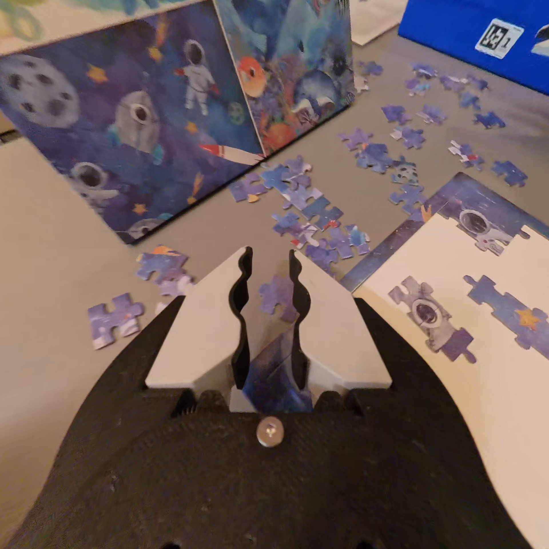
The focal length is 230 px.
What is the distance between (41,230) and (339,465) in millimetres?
258

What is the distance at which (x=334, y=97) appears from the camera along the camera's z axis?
0.259m

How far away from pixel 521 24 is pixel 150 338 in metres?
0.533

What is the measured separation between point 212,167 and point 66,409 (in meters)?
0.198

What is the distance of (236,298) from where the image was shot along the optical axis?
0.323 ft

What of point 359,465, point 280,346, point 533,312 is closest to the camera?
point 359,465

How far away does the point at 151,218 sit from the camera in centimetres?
18.4

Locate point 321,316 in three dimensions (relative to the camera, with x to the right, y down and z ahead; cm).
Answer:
(1.8, 1.5, 8.6)

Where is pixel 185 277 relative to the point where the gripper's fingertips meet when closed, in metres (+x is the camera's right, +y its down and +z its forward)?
(-0.068, 0.017, 0.024)

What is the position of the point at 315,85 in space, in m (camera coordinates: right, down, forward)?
(0.043, -0.196, 0.239)

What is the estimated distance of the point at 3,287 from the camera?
0.545ft

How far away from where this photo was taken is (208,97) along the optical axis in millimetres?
180

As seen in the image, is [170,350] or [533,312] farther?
[533,312]

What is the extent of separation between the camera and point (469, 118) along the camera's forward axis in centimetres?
28.8

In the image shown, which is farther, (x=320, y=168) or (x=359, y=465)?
(x=320, y=168)

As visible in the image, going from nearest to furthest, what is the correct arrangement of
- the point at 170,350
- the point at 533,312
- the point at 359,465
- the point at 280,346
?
the point at 359,465 < the point at 170,350 < the point at 280,346 < the point at 533,312

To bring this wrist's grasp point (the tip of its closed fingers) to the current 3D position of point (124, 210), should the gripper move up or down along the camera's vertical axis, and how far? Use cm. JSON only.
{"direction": "up", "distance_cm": 3.3}

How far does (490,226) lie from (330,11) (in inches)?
10.02

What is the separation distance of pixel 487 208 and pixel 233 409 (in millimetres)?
291

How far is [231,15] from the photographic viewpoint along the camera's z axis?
6.73 inches

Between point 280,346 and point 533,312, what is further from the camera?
point 533,312

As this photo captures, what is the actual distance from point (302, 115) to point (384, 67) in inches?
7.81

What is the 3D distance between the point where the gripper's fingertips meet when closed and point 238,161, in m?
0.114

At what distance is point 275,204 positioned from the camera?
0.214m

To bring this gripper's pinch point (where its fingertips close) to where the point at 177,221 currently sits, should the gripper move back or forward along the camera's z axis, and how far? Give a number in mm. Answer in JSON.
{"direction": "forward", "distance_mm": 46}

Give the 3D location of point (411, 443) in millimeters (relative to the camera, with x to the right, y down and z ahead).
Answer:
(29, 36, 49)

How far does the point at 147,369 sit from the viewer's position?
0.219ft
